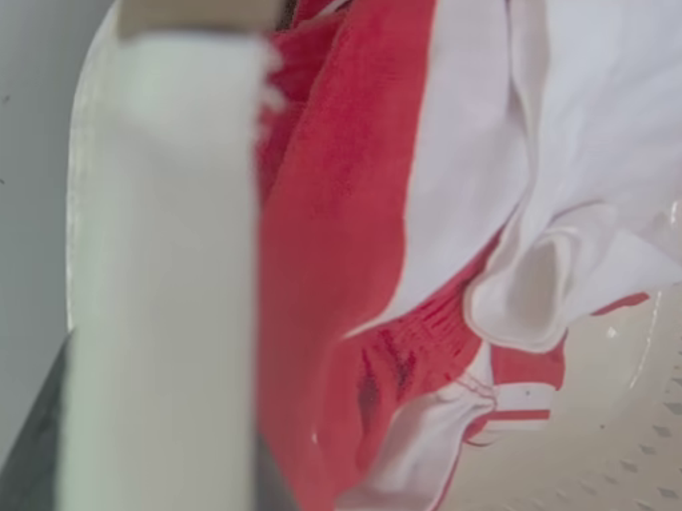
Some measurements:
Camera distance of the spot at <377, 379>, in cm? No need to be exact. ~19 cm.
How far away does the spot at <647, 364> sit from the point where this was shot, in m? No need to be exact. ~0.33 m.
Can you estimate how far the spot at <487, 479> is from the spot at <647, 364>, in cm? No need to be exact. ~9 cm.
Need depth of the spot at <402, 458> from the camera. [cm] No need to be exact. ~20 cm.
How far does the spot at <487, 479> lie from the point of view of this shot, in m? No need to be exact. ~0.30 m.
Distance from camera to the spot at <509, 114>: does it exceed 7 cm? Yes.
